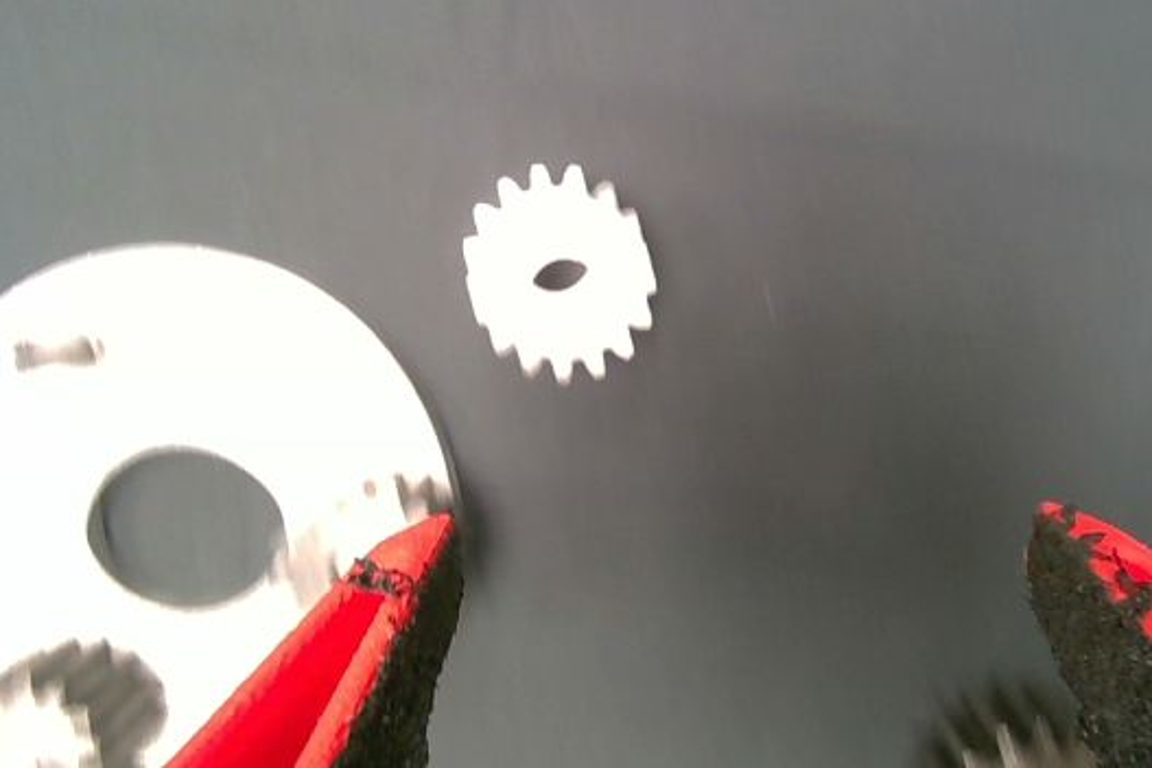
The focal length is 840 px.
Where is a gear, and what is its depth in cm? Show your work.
Pixel: (545, 226)
Edge pixels: (532, 167), (581, 365)
Apparent span = √((581 − 532)² + (365 − 167)²) = 204 px
Actual span ≈ 5.3 cm
Distance from the camera = focal length × actual span / apparent span = 840 × 5.3 / 204 = 21.8 cm
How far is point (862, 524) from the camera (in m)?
0.232
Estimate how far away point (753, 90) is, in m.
0.219
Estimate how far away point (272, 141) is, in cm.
21.4
